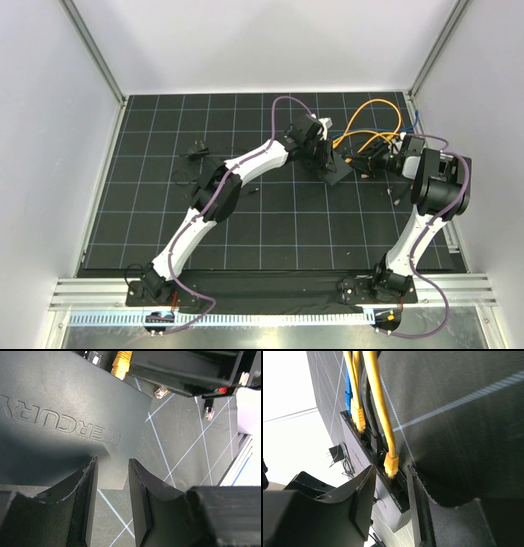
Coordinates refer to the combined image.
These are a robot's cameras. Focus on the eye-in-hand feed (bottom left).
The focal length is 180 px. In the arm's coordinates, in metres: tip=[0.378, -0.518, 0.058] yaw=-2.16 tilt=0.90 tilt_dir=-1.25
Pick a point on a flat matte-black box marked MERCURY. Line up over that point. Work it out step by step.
Flat matte-black box marked MERCURY: at (39, 397)
Where the gripper would land: (103, 456)
Offset right in the picture ≈ -0.052 m
Offset up in the picture ≈ 0.052 m
Picture right, in the arm's axes = (cos(yaw), sin(yaw)) = (cos(-2.16), sin(-2.16)) = (-0.556, -0.831)
Picture up, in the arm's axes = (-sin(yaw), cos(yaw)) = (0.831, -0.556)
Move = offset right × picture right + offset up × picture up = -0.052 × (-0.556, -0.831) + 0.052 × (0.831, -0.556) = (0.072, 0.014) m
Goal = tip + move = (0.378, -0.518) + (0.072, 0.014) = (0.450, -0.504) m
Distance to move = √(0.072² + 0.014²) = 0.073 m
Lined up before moving (within 0.02 m)? 0.073 ≥ 0.02, so no
